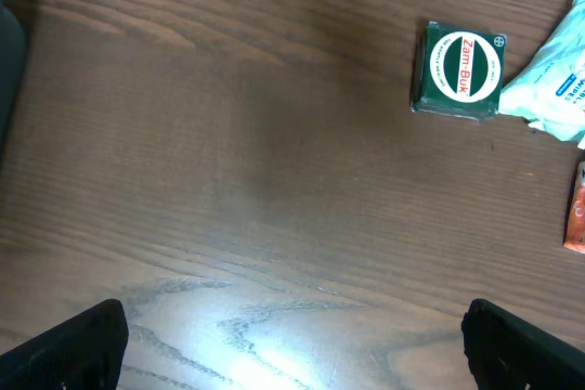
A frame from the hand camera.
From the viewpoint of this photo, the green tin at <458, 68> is 26.5 centimeters away.
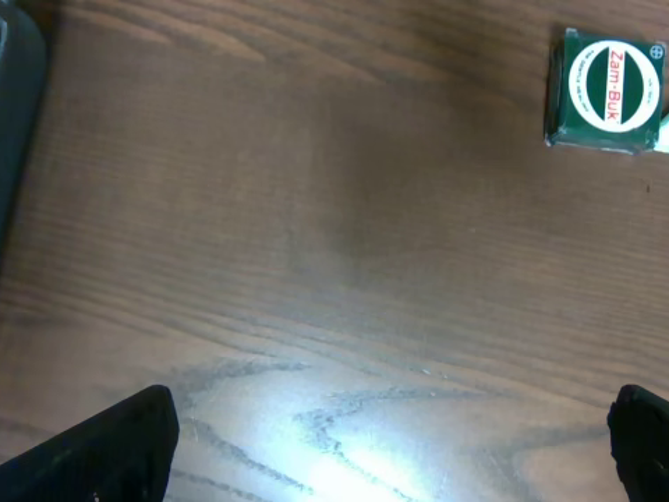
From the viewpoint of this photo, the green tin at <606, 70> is 26.5 centimeters away.
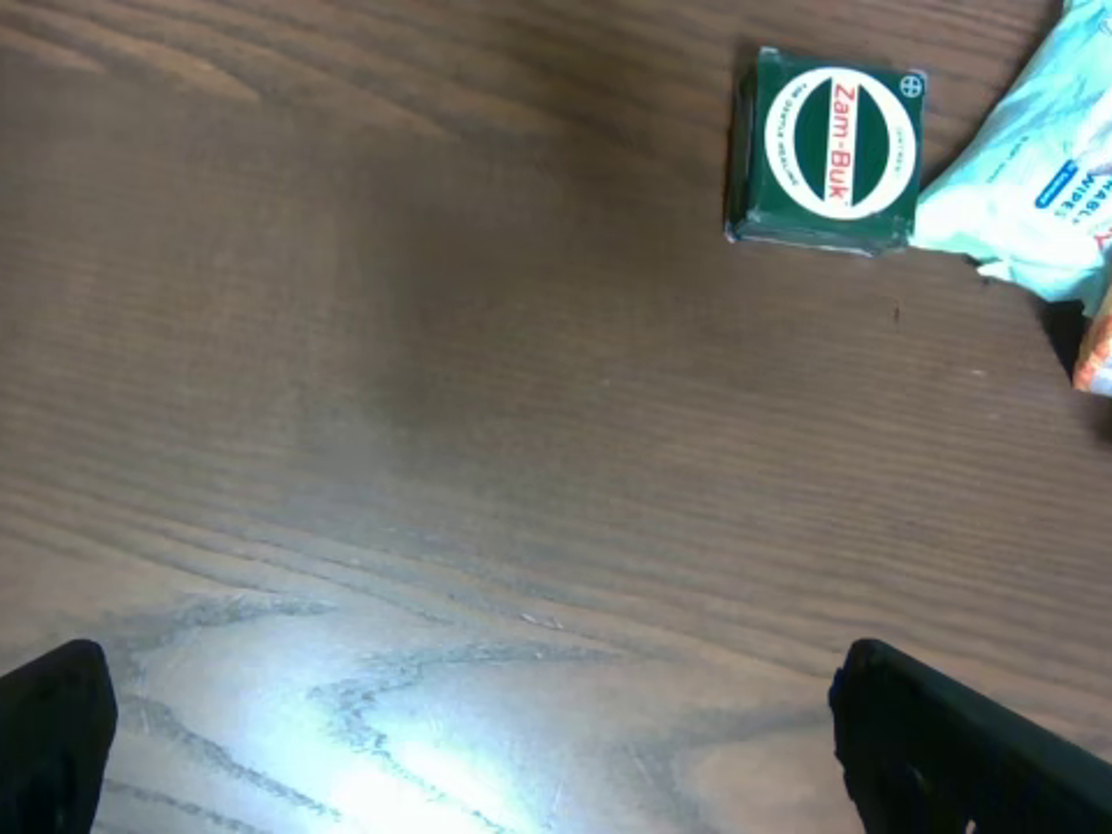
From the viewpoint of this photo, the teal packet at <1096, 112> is 26.3 centimeters away.
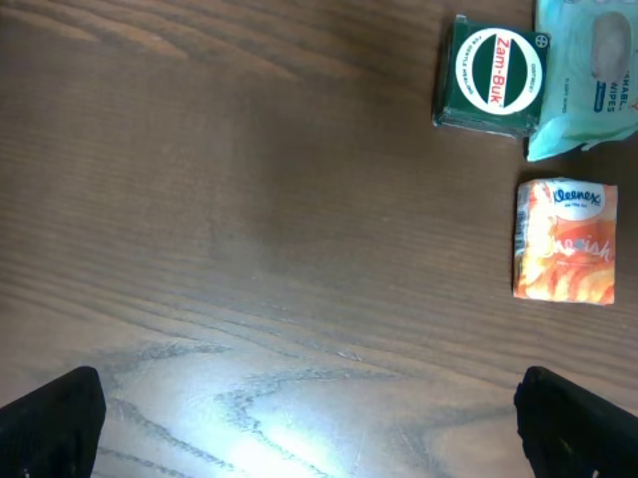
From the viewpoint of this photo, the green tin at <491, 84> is 26.4 centimeters away.
